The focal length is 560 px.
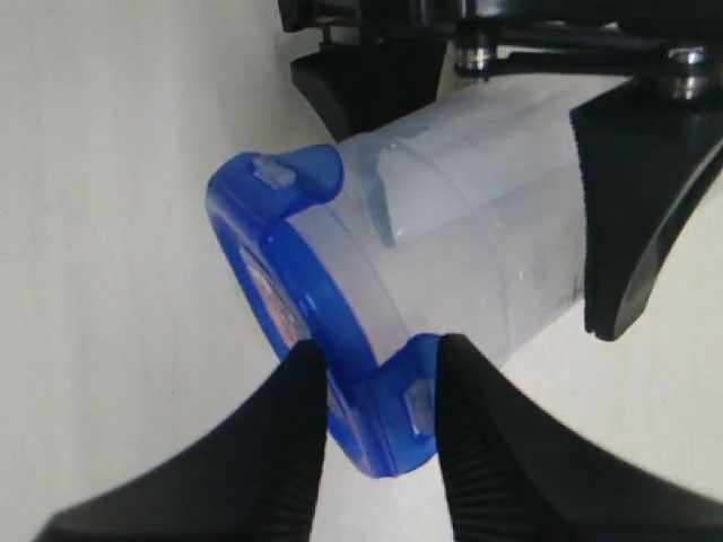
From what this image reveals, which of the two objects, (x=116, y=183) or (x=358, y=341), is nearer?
(x=358, y=341)

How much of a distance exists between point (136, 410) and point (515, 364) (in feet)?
0.51

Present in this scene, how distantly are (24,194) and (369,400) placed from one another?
0.17 meters

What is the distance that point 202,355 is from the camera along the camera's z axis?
0.22 metres

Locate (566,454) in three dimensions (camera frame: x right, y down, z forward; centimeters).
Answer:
(2.6, 2.6, 7.1)

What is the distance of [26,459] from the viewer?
22.6 cm

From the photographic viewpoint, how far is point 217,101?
213 millimetres

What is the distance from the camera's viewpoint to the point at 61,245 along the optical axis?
216 millimetres

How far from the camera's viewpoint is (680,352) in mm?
234

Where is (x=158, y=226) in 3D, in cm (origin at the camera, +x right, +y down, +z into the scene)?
(-7.8, -0.9, 21.7)

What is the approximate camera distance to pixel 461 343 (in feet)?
0.36

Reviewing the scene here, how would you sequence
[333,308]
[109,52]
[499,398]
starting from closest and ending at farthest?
[499,398]
[333,308]
[109,52]

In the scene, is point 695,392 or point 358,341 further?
point 695,392

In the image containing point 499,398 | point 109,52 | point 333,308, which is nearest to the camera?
point 499,398

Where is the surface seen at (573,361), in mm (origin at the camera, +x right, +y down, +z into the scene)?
(88, 46, 232)

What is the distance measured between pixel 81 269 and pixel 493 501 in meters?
0.19

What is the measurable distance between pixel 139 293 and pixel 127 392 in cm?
4.1

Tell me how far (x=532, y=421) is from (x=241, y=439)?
41 millimetres

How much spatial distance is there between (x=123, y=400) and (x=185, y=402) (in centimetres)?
2.4

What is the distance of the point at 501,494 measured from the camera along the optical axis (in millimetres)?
68

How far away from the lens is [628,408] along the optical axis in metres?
0.24

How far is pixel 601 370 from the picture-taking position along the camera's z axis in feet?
0.77

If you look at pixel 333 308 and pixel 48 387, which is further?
pixel 48 387
